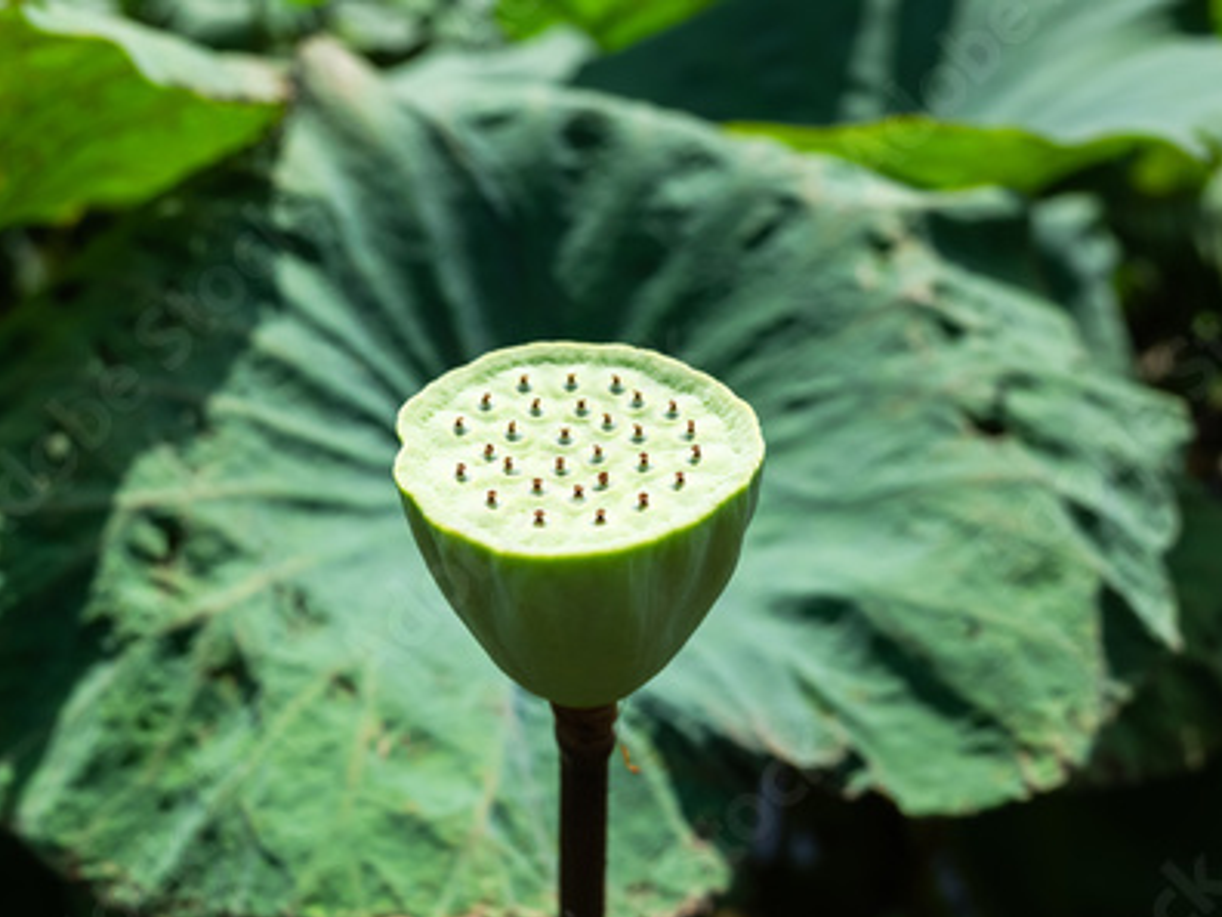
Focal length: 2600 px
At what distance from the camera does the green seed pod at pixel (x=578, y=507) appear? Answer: 61.5 centimeters
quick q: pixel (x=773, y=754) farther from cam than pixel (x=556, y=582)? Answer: Yes
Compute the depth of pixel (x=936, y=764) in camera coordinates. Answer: 91.0 centimeters
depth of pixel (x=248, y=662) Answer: 91.8 centimeters
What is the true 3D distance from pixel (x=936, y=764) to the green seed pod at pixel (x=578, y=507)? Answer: 33.3 centimeters
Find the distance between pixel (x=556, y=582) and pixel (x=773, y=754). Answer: 31.6 centimeters
